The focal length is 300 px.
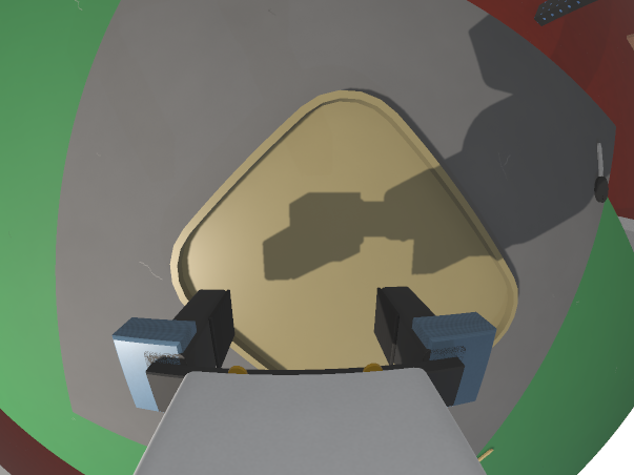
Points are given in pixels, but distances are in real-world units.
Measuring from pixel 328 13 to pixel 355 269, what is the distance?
15.2cm

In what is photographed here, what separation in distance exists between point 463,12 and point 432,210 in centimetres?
14.1

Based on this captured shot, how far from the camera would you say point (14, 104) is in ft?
0.412

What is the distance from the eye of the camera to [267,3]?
134 mm

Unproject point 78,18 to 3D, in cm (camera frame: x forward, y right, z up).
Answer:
(12.0, -16.8, 15.9)

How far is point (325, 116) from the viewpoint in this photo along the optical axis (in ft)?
0.487

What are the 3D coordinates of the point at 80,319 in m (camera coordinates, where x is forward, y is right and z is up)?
(0.162, -0.173, -0.058)

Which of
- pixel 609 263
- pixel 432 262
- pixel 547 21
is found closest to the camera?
pixel 432 262

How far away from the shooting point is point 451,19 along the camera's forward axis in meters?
0.142

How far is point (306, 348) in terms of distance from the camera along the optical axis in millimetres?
174

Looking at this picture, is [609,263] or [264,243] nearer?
[264,243]

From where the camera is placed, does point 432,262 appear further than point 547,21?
No

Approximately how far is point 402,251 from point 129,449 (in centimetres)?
30.0

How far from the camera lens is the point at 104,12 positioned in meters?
0.123

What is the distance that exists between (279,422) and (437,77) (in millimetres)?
185

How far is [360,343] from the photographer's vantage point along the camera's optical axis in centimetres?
17.6

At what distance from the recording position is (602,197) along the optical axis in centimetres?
17.4
